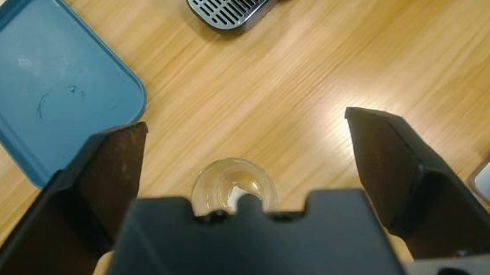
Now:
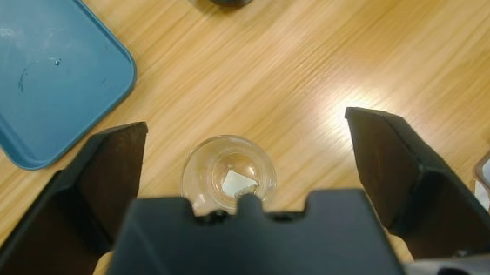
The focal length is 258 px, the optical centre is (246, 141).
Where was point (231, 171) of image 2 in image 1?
[235, 188]
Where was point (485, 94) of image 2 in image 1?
[475, 108]
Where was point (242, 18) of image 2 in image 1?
[243, 44]
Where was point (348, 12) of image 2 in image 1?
[342, 35]
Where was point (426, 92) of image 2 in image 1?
[418, 108]
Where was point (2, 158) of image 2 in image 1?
[22, 180]
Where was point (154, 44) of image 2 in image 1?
[162, 71]
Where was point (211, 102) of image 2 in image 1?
[216, 123]
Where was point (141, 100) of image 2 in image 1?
[151, 123]
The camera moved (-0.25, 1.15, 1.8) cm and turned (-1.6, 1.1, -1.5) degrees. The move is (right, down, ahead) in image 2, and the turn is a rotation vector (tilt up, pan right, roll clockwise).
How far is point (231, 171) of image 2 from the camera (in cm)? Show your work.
In image 1: (235, 188)
Lens distortion: small
Corrected for the turn = (235, 188) rotated by (1.6, -1.1, 1.5) degrees = (229, 180)
Disparity in y = 180 − 171 = 9 px, too small to triangulate
Depth ≈ 26.6 cm
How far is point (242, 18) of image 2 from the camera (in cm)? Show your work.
In image 1: (243, 44)
Lens distortion: small
Corrected for the turn = (243, 44) rotated by (1.6, -1.1, 1.5) degrees = (241, 36)
Disparity in y = 36 − 18 = 18 px
Pixels from centre = 36 − 141 = -105 px
Depth = (focal length × move down − pixels from centre × move ahead) ÷ disparity = (258 × 1.15 − (-105) × 1.8) ÷ 18 = (296.7 − (-189)) ÷ 18 = 485.7 ÷ 18 = 27.0 cm
